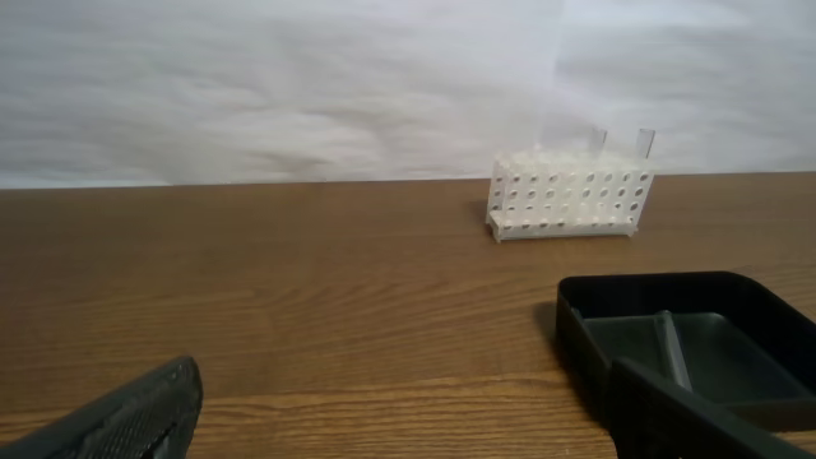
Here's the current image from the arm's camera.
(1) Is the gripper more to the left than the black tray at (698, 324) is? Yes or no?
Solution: Yes
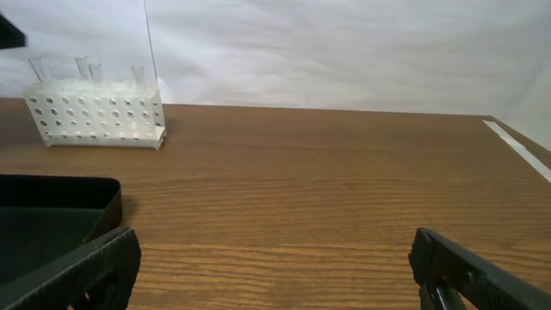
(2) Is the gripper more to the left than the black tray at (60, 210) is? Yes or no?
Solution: No
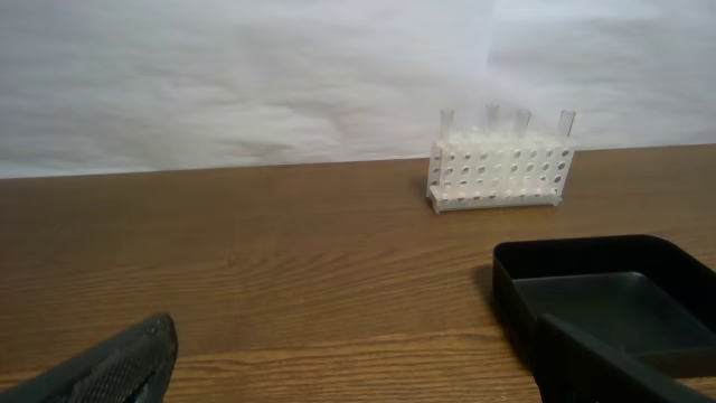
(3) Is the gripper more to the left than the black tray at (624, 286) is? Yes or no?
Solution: Yes
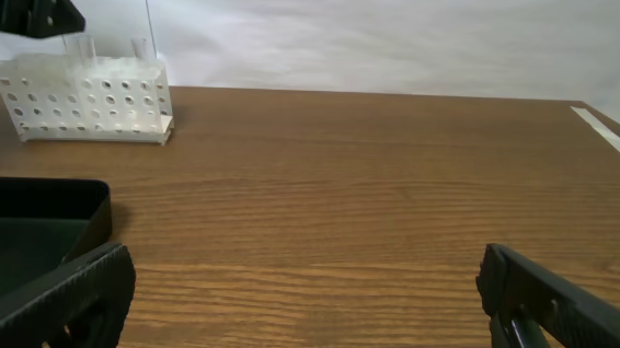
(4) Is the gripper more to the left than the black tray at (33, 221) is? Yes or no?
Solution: No
